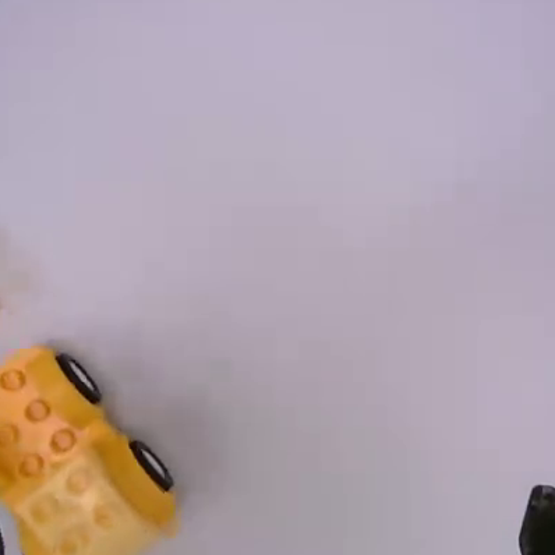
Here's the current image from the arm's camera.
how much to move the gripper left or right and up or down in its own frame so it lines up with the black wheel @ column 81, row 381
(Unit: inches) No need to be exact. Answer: 3 inches left, 2 inches down
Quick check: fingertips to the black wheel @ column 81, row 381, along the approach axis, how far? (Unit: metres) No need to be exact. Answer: approx. 0.12 metres
